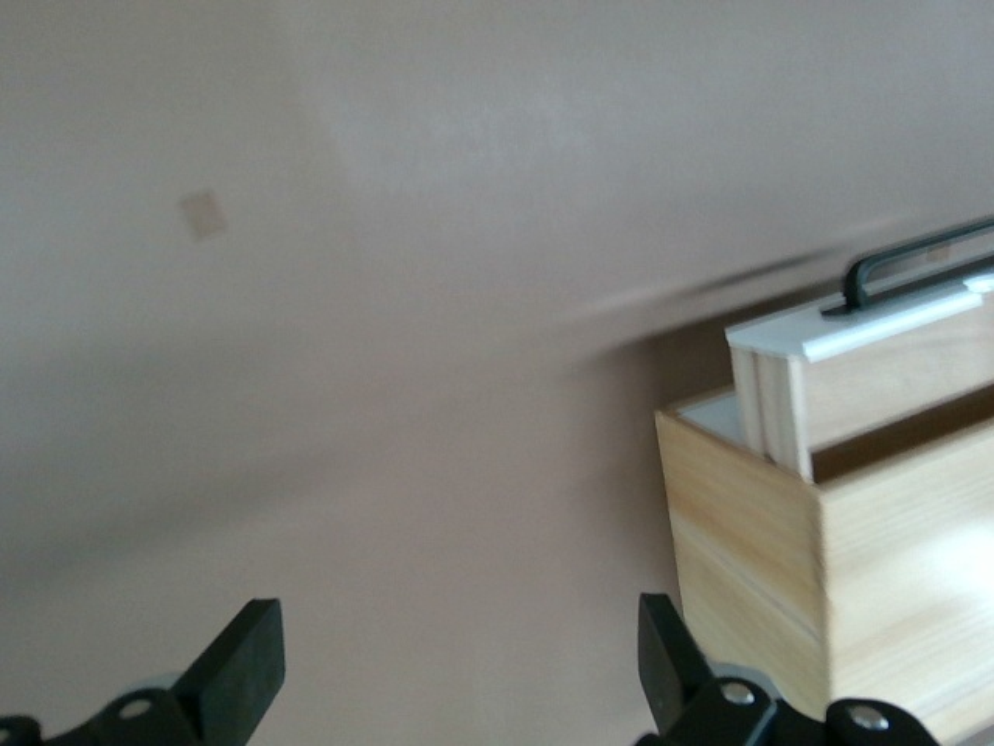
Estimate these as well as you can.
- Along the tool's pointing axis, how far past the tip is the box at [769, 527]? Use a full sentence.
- Counting only the direction the gripper points, the box at [769, 527] is ahead of the jaw tips by 10.7 in.
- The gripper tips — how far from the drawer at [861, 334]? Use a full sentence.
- From the fingertips, the distance to the drawer at [861, 334] comes to 12.9 in.
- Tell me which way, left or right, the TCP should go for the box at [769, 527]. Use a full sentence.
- To center on the box at [769, 527], the arm must translate right.
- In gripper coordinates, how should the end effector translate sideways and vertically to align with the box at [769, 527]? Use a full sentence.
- It's 8.2 in to the right and 2.8 in down in the gripper's frame.
